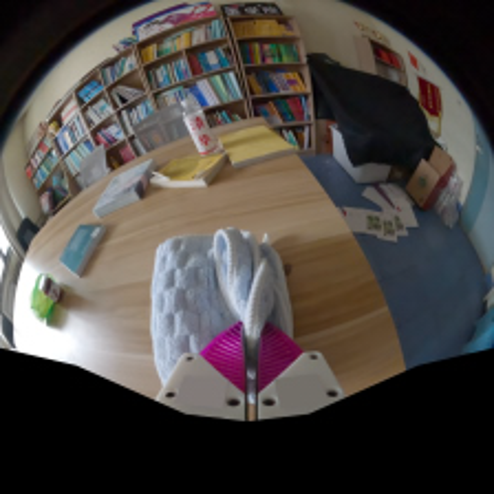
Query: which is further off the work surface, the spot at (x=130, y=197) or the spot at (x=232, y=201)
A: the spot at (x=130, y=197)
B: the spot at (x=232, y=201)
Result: A: the spot at (x=130, y=197)
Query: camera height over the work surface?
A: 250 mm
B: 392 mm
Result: A: 250 mm
